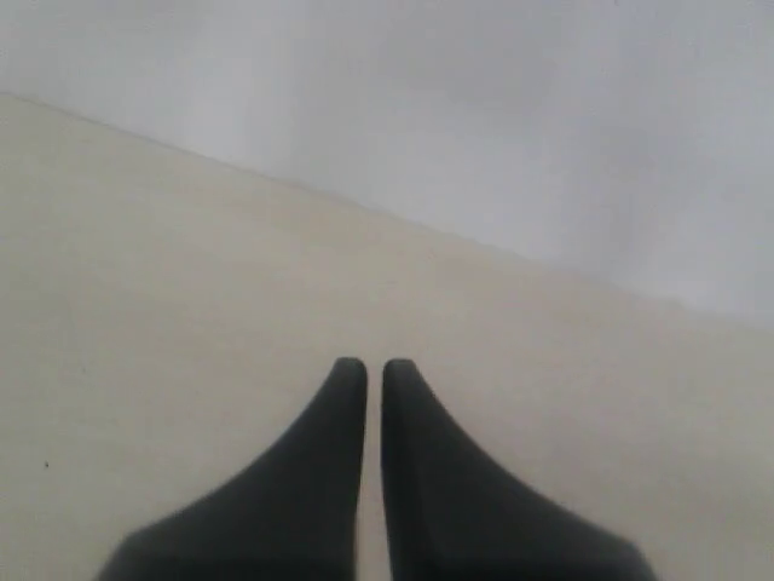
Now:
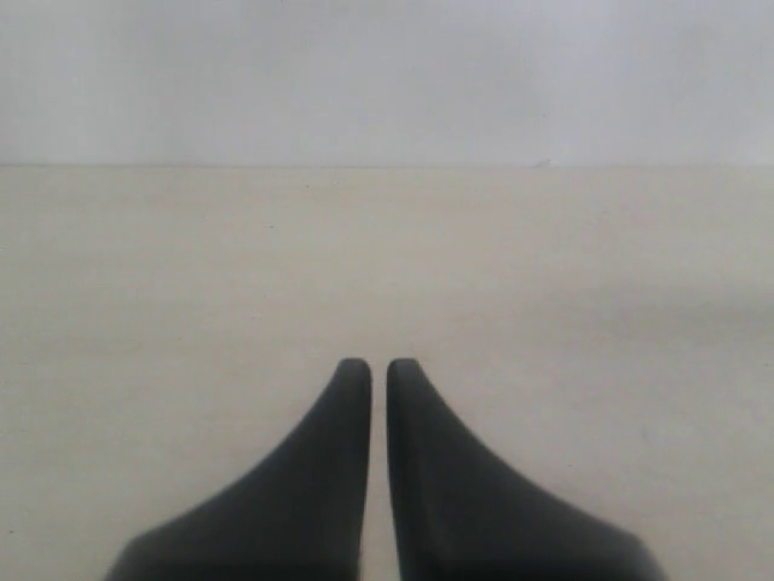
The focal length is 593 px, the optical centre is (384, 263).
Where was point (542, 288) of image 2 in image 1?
[655, 468]
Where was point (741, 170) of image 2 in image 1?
out of view
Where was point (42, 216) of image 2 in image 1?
[188, 229]
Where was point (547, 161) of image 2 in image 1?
[682, 322]
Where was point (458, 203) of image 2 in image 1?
[579, 339]
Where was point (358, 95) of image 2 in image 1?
[511, 201]
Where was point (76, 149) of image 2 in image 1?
[235, 173]
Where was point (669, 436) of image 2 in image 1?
out of view
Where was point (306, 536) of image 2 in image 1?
on the gripper
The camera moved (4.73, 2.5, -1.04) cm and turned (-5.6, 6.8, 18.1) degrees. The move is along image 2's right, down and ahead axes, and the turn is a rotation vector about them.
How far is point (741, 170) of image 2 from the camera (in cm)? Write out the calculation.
In image 1: out of view, so can't triangulate
Depth ~ 73.0 cm
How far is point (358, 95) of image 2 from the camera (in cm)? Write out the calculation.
In image 1: (511, 201)
Lens distortion: small
Corrected for the turn = (511, 201) rotated by (5.6, -6.8, -18.1) degrees = (407, 118)
Parallax in x = 407 - 358 = 49 px
Pixels from centre = 407 - 384 = 23 px
Depth = (focal length * move right - pixels from centre * move ahead) / parallax = (593 * 4.73 - 23 * (-1.04)) / 49 = (2804.89 - (-23.92)) / 49 = 2828.81 / 49 = 57.7 cm
